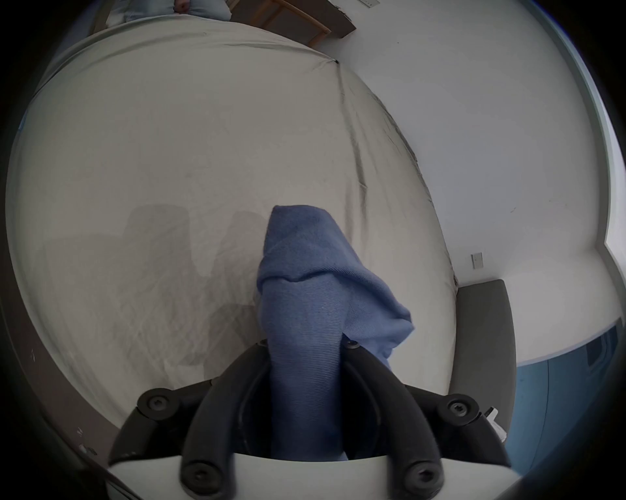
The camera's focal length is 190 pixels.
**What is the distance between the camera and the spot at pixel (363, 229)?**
It's roughly 28.6 cm from the lens.

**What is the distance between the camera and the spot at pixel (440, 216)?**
It's roughly 119.0 cm from the lens.

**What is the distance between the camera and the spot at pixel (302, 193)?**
It's roughly 20.8 cm from the lens.

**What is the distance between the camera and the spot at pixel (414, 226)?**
It's roughly 54.9 cm from the lens.

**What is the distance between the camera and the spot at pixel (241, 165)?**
It's roughly 16.0 cm from the lens.

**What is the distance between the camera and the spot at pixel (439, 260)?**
It's roughly 83.4 cm from the lens.

